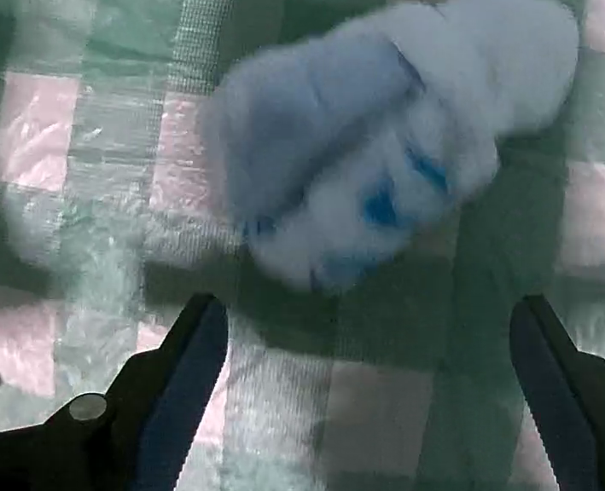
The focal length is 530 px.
How far does point [40, 54] lie from the point of view of this shot? Answer in m. No need to be exact.

roughly 0.15 metres

For this image, determine the depth of point [91, 339]. Answer in m. No need to be exact.

roughly 0.16 metres

Which one is closer to the lens, point [189, 413] or point [381, 299], in this image?

point [189, 413]

Hey, which is nearer the camera, point [558, 210] or point [200, 329]?

point [200, 329]

